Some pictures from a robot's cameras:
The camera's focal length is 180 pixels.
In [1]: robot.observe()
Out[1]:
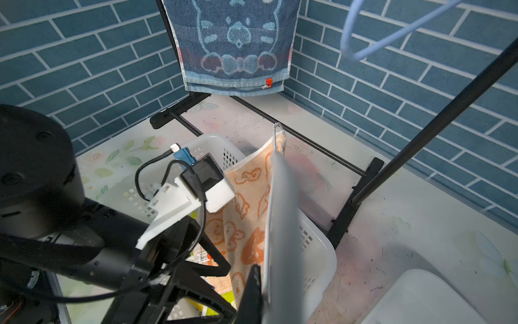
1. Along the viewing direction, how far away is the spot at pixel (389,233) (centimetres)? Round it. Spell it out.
Thirty-nine centimetres.
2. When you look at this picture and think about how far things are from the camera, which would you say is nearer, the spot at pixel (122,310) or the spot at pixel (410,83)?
The spot at pixel (122,310).
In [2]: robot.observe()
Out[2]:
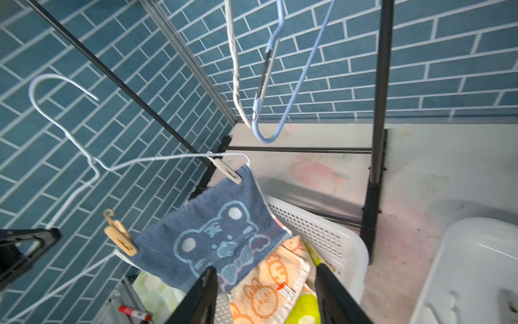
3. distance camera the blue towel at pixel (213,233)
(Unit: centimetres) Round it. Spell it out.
Thirty-four centimetres.
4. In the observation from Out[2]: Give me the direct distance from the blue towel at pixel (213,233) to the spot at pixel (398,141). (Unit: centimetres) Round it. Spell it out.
Forty-nine centimetres.
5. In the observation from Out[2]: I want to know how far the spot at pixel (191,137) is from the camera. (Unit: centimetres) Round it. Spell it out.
Seventy-seven centimetres.
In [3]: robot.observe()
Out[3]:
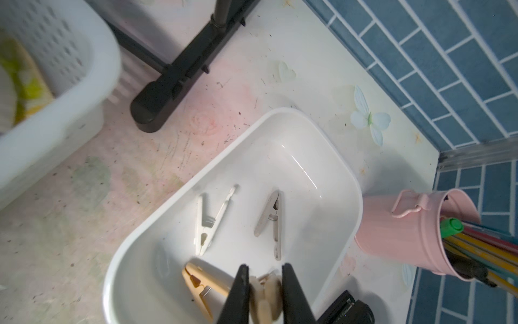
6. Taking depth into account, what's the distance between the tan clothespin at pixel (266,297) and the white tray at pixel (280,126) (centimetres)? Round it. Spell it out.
Eighteen centimetres.
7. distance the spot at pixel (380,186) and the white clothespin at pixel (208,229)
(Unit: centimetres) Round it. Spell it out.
Thirty-two centimetres.
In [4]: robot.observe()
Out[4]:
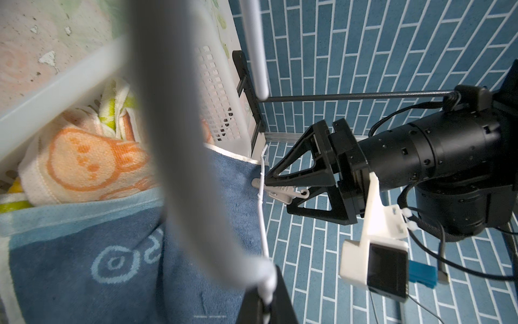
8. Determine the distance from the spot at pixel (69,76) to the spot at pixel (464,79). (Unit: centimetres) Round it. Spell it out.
Eighty-one centimetres.
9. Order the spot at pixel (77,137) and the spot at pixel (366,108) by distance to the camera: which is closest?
The spot at pixel (77,137).
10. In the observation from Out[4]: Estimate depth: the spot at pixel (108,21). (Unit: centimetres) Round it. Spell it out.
Twenty-two centimetres.
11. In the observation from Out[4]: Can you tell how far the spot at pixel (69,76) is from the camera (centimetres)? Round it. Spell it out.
Eleven centimetres.
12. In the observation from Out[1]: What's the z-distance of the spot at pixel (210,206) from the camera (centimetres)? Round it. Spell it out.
Sixteen centimetres.
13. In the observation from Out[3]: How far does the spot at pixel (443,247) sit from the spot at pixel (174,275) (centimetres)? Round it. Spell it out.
Thirty centimetres.
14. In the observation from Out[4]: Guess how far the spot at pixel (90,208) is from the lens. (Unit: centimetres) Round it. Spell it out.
Sixteen centimetres.
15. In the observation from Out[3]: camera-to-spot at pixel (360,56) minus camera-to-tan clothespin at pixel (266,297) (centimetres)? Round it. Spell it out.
Thirty-one centimetres.
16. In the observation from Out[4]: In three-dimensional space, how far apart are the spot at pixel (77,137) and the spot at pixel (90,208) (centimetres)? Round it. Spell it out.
Six centimetres.
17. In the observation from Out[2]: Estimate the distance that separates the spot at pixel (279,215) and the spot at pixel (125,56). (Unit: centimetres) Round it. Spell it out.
Sixty-five centimetres.
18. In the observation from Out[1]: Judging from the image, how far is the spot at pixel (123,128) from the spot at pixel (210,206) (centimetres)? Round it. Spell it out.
Sixty-two centimetres.
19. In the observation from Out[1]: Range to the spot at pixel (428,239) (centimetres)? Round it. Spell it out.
Thirty-nine centimetres.
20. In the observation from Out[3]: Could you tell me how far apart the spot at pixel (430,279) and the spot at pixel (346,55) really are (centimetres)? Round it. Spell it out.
Forty-five centimetres.
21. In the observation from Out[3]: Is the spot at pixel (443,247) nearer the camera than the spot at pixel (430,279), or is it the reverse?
The spot at pixel (443,247).
